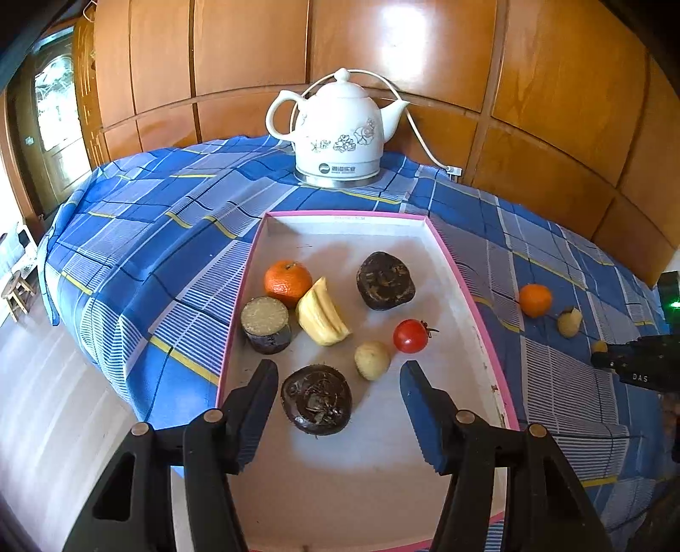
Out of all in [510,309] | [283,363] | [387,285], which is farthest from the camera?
[510,309]

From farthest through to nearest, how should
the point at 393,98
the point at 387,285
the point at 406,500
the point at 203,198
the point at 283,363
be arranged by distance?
the point at 393,98
the point at 203,198
the point at 387,285
the point at 283,363
the point at 406,500

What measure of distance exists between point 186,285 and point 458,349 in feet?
0.87

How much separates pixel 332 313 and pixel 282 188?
0.28 m

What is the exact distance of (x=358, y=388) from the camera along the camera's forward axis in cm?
17.6

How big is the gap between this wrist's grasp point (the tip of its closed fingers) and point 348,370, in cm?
5.7

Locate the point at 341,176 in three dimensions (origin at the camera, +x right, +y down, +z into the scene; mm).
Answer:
(5, -187, 380)

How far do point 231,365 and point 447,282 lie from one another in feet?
0.66

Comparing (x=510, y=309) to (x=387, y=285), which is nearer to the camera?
(x=387, y=285)

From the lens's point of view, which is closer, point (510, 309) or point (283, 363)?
point (283, 363)

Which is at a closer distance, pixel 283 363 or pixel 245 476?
pixel 245 476

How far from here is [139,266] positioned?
9.75 inches

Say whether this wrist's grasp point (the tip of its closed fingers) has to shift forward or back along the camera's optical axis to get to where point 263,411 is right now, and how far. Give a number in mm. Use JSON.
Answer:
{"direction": "back", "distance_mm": 40}

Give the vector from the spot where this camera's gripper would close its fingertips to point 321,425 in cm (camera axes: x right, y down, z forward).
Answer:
(-0.9, 4.0, 0.7)

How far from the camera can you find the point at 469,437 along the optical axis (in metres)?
0.06

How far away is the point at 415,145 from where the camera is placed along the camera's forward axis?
1.560ft

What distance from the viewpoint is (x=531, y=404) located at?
0.16m

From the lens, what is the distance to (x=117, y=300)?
20.9cm

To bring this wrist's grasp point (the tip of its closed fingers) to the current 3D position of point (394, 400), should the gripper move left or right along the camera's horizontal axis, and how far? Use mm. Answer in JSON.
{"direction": "right", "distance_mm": 40}

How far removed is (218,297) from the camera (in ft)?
0.74

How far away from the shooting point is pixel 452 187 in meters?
0.44

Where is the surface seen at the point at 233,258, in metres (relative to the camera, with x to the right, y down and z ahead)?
(-0.114, -0.041, 0.267)

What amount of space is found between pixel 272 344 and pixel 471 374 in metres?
0.16

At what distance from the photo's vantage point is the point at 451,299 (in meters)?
0.23

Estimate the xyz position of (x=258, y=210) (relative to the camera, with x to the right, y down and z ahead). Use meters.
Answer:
(-0.109, -0.118, 0.334)

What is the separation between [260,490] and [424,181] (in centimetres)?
49.9

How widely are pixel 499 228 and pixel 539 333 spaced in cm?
20.5
